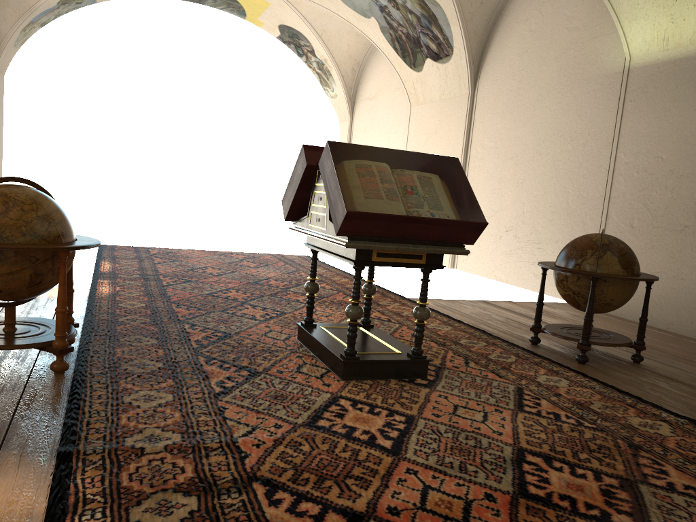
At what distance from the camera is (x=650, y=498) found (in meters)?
3.39

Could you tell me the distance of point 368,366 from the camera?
16.6 ft

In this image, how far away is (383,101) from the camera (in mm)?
19056

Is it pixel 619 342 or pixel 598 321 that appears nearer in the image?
pixel 619 342

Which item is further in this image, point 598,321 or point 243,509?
point 598,321

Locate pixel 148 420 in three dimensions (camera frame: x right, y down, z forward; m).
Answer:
(-1.26, 0.93, 3.80)

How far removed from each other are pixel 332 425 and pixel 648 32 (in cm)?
865

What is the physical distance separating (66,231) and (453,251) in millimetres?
3062

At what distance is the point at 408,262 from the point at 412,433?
155 centimetres

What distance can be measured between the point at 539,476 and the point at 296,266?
29.4 ft

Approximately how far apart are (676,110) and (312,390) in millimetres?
7521

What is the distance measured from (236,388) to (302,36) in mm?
17921

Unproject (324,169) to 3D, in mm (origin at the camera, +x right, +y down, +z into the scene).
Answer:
(-193, -853, 4967)

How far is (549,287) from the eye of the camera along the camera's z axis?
11.5 m

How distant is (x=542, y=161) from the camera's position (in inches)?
468

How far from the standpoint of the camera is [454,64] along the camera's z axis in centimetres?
1443

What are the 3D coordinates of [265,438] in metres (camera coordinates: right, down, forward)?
(-0.50, 1.01, 3.68)

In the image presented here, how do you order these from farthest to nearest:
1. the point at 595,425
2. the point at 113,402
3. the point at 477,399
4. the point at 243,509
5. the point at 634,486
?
the point at 477,399, the point at 595,425, the point at 113,402, the point at 634,486, the point at 243,509

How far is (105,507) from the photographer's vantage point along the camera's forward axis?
9.07ft

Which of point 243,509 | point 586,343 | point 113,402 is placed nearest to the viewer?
point 243,509

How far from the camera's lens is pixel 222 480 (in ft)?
10.3

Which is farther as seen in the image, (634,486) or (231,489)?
(634,486)

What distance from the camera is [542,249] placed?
11.8 meters
